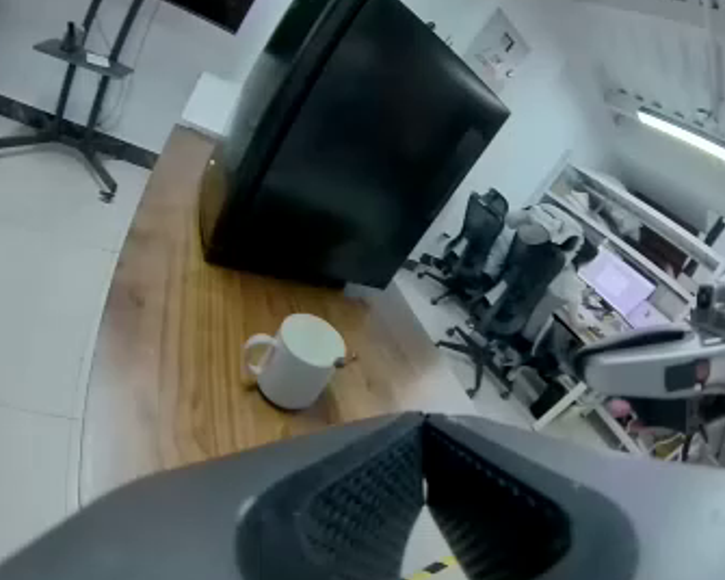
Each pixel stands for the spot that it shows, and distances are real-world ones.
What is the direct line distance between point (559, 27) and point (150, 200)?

3.05 meters

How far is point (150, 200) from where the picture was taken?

0.56 meters

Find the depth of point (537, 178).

2.95 meters

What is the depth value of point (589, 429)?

2.34 meters

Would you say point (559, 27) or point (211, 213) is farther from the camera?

Point (559, 27)

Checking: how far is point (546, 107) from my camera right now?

2.37 meters

